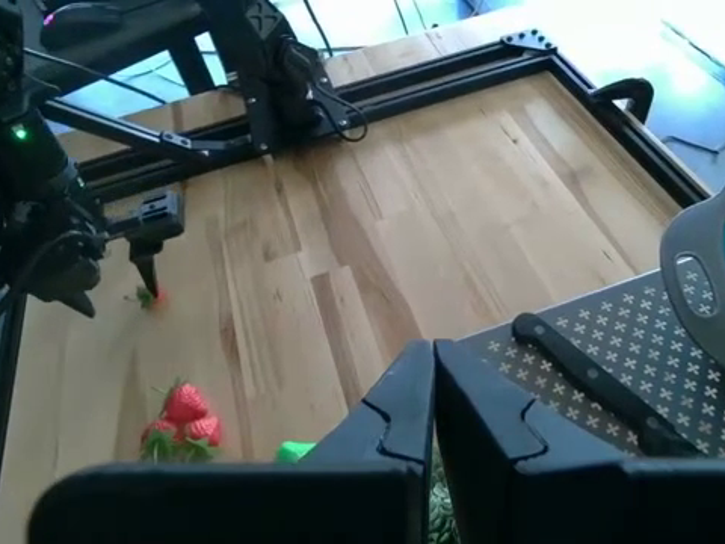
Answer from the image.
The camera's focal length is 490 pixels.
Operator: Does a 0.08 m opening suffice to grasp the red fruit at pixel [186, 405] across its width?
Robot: yep
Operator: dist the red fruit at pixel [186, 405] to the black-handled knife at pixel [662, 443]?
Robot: approx. 36.9 cm
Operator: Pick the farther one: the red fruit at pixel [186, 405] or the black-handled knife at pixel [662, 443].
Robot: the red fruit
